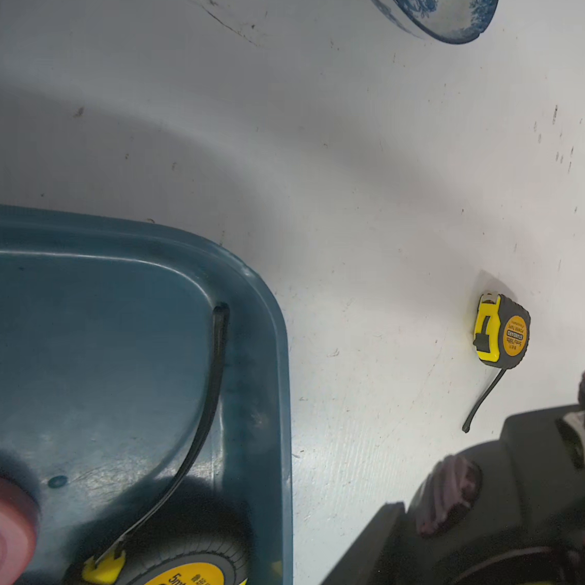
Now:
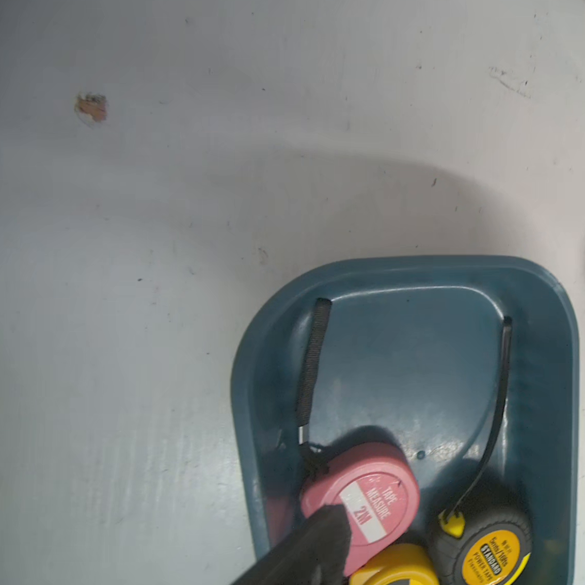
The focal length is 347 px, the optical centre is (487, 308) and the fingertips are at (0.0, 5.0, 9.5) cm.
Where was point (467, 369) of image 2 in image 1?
[161, 365]
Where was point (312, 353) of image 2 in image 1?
out of view
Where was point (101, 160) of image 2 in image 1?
out of view
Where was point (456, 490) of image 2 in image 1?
[125, 522]
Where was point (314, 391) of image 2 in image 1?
out of view
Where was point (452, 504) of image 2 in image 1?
[110, 542]
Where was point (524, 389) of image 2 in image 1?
[245, 390]
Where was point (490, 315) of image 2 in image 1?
[196, 299]
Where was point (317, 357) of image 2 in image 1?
out of view
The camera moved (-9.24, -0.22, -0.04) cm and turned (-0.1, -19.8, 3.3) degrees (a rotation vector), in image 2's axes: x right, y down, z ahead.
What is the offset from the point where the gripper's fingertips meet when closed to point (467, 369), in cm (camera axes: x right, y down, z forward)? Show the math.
Match in image 1: (161, 365)
Lens distortion: small
With the camera's turn undone = (161, 365) rotated by (0.1, 19.8, -3.3) degrees = (340, 365)
Shift in x = 340 - 467 = -127 px
Pixels from centre = 340 - 487 = -147 px
Depth = (focal length · move right - pixels from centre · move ahead) / shift = (347 · (-9.24) - (-147) · (-0.04)) / (-127) = (-3206.28 - 5.88) / (-127) = -3212.16 / (-127) = 25.3 cm
Right of the camera ≈ -1.4 cm
Down from the camera ≈ 4.1 cm
From the fingertips = (right, down, depth) - fingertips = (-1.4, 4.1, 25.3) - (0.0, 5.0, 9.5) = (-1.4, -0.9, 15.8) cm
Between the fingers? no
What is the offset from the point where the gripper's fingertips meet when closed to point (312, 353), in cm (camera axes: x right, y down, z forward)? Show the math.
Match in image 1: out of view, so can't triangulate
Estimated depth ≈ 19.0 cm
Right of the camera ≈ -9.6 cm
Down from the camera ≈ 2.3 cm
From the fingertips = (right, down, depth) - fingertips = (-9.6, 2.3, 19.0) - (0.0, 5.0, 9.5) = (-9.6, -2.7, 9.5) cm
Between the fingers? no
